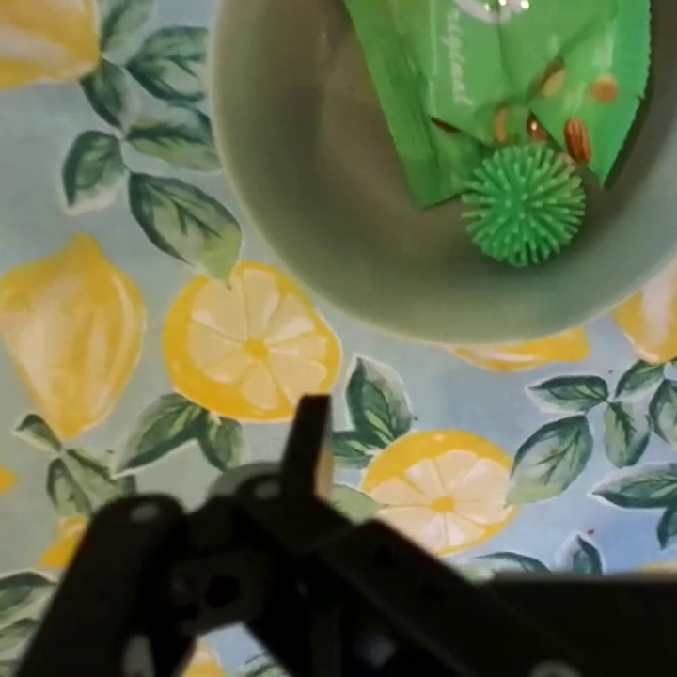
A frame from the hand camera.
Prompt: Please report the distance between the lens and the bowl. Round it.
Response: Close to 23 cm.

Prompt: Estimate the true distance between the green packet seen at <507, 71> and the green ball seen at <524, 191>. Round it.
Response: Roughly 3 cm.

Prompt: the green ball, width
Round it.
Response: Something like 4 cm.

